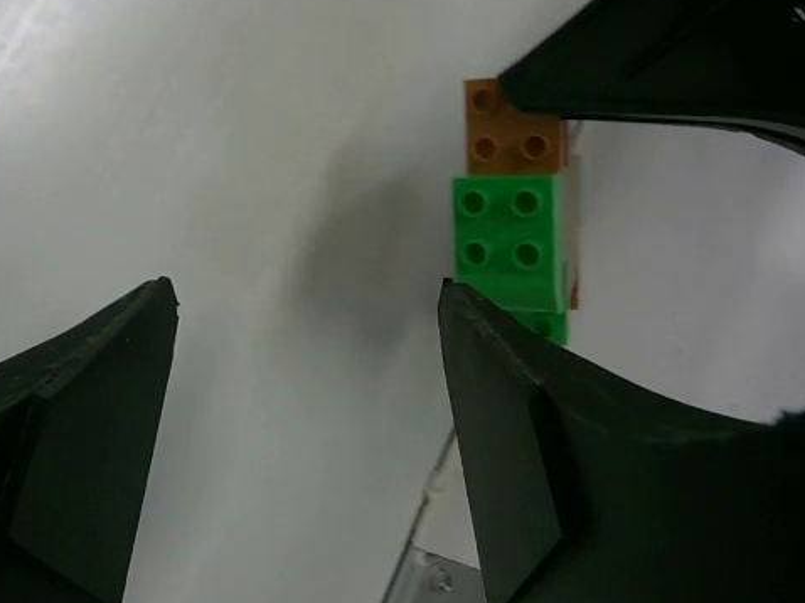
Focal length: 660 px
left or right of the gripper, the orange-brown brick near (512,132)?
Right.
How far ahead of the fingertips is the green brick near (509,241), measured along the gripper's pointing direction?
4.0 centimetres.
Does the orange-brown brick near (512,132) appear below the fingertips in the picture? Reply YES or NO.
NO.
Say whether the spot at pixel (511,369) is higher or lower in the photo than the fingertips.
Lower.
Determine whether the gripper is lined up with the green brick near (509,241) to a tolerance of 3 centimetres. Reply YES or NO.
NO.
